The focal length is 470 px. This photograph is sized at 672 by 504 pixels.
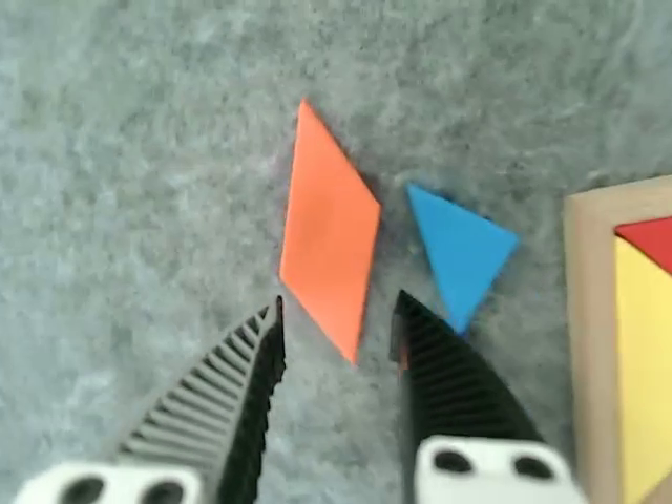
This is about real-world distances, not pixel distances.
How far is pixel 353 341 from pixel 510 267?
0.052 metres

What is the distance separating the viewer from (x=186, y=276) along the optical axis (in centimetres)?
13.8

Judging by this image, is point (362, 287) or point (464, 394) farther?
point (362, 287)

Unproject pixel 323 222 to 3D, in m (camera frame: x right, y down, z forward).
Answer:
(-0.003, -0.009, 0.133)

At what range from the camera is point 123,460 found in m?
0.076

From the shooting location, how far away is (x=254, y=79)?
12.6cm

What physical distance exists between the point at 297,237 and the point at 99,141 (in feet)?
0.194

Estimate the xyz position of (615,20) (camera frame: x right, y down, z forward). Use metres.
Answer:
(0.075, -0.063, 0.127)

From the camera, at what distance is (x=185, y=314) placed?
0.141m

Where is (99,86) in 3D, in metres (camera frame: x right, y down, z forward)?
(-0.062, -0.044, 0.125)

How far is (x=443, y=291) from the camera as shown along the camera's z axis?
13.6 cm

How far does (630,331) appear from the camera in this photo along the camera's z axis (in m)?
0.140

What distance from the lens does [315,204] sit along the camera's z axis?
0.132m

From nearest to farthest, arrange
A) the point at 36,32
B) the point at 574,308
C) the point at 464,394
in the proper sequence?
1. the point at 464,394
2. the point at 36,32
3. the point at 574,308

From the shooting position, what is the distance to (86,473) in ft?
0.232

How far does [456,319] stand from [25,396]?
132mm

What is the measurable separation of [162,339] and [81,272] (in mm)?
30

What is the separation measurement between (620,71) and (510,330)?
79mm

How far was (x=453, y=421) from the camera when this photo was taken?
8.5 cm

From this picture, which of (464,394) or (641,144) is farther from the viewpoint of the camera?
(641,144)

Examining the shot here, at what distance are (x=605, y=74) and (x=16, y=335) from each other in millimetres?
184

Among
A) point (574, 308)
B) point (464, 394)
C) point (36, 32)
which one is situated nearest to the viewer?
point (464, 394)
